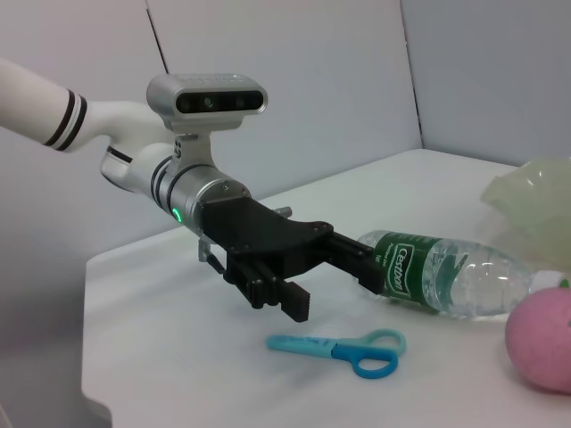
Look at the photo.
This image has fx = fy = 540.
Q: Of the spot at pixel (331, 152) and the scissors at pixel (343, 349), which has the smaller depth?
A: the scissors at pixel (343, 349)
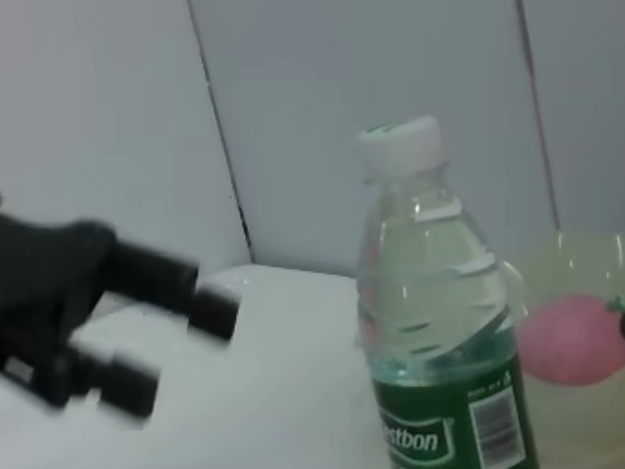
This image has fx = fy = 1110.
Q: Of the spot at pixel (490, 211) and the bottle at pixel (446, 396), which has the smaller depth?
A: the bottle at pixel (446, 396)
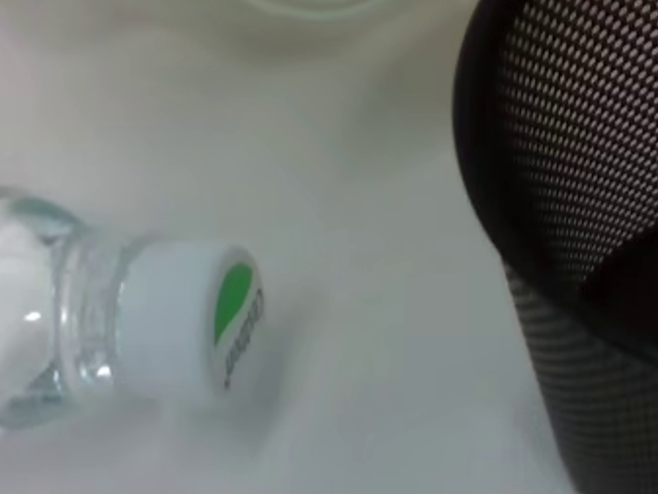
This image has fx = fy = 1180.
Q: Of the spot at pixel (282, 55) and the spot at pixel (641, 24), which has the smaller depth?
A: the spot at pixel (641, 24)
